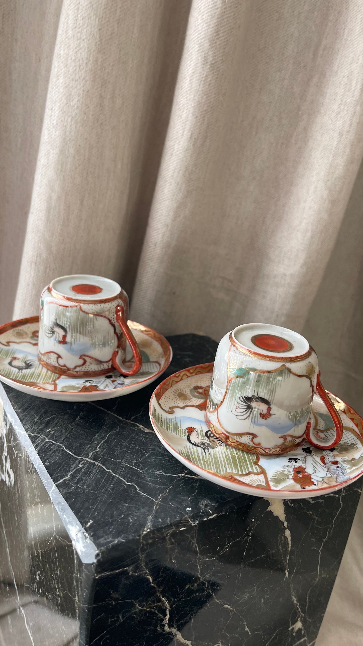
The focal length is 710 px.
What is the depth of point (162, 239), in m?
0.525
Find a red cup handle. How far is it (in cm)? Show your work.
Location: (333, 417)
Edge pixels: (319, 370), (326, 447)
Apparent span = sqrt((326 - 319)^2 + (447 - 370)^2) = 77 px
Actual span ≈ 4.5 cm
Depth = focal length * actual span / apparent span = 710 * 4.5 / 77 = 41.5 cm
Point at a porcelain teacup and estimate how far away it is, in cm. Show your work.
Location: (267, 391)
Edge pixels: (234, 329), (296, 445)
Apparent span = sqrt((296 - 234)^2 + (445 - 329)^2) = 132 px
Actual span ≈ 7.3 cm
Depth = focal length * actual span / apparent span = 710 * 7.3 / 132 = 39.3 cm
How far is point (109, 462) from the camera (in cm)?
40.2
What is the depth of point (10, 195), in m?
0.528
